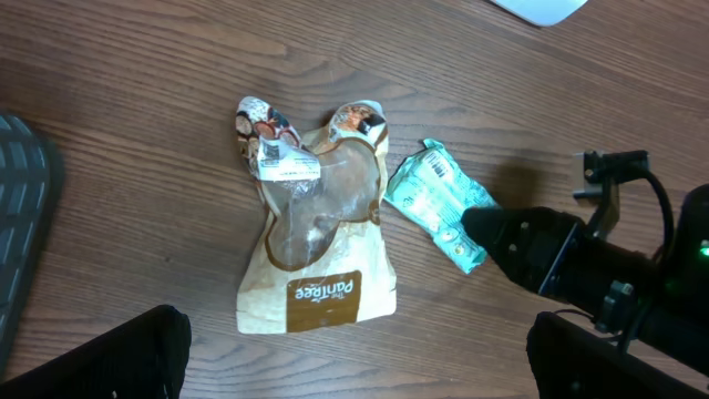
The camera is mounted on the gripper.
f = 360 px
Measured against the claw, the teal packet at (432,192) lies right.
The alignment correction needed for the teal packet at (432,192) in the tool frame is 0.07m to the right and 0.07m down.
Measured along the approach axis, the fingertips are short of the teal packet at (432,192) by 0.24m.
